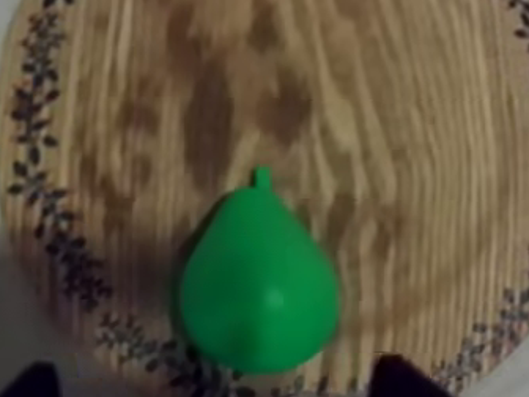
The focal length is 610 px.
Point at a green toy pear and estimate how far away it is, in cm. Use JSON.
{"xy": [260, 281], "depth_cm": 24.6}
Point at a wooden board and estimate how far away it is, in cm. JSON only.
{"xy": [318, 38], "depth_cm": 31.0}
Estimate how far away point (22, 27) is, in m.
0.310
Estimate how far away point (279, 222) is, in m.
0.270
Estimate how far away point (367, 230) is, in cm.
29.9
